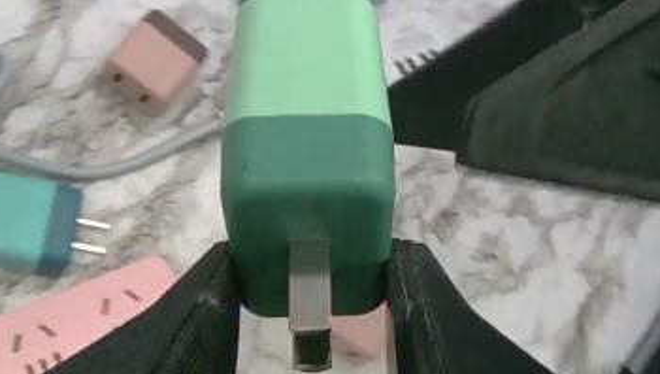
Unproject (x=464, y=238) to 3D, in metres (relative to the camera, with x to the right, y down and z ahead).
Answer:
(0.088, 0.034, 0.534)

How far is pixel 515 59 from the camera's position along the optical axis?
230mm

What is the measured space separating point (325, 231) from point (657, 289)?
0.539 m

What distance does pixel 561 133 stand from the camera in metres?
0.140

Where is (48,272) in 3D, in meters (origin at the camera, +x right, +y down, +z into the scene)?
(-0.135, 0.041, 0.396)

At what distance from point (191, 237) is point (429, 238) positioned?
156 millimetres

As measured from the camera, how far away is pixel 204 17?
50.0cm

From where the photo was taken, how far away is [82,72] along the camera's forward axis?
0.452 meters

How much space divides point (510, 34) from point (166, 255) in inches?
10.26

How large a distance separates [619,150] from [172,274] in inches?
11.80

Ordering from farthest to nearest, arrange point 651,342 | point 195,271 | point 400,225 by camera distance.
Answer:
point 651,342
point 400,225
point 195,271

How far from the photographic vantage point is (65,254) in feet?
1.275

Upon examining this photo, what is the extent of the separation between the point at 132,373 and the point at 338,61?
6.5 centimetres

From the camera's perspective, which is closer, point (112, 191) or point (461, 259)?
point (112, 191)

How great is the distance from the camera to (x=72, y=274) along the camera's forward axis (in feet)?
1.350

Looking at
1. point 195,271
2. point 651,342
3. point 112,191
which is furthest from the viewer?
point 651,342

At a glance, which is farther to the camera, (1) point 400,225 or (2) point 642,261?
(2) point 642,261

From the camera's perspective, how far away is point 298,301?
0.411 ft

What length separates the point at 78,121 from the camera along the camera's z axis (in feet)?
1.448

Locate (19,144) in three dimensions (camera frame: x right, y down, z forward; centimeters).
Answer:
(-15.9, -2.2, 42.2)

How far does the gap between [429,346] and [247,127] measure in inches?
1.86

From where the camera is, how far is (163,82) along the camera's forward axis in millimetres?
443

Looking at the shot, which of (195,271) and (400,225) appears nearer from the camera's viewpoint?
(195,271)
